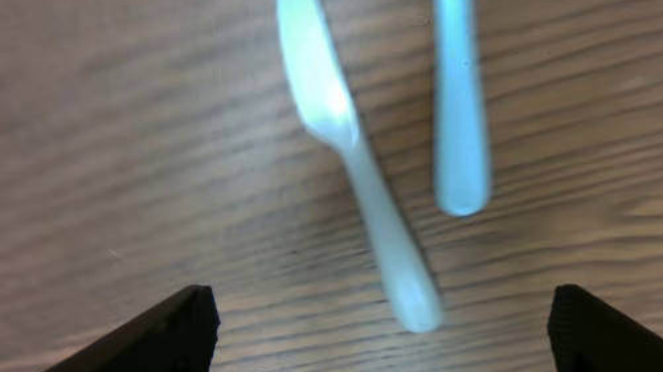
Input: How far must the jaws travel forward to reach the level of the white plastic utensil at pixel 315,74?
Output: Approx. 101 mm.
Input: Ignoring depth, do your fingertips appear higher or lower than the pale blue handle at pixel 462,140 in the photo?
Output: Lower.
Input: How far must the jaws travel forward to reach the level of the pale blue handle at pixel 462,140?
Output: Approx. 93 mm.
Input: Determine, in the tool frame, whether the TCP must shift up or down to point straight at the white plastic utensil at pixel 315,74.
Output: Up.
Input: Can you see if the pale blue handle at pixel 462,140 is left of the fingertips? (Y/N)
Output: N.
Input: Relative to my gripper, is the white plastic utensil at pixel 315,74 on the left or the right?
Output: Left.
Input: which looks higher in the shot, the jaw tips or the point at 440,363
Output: The jaw tips.
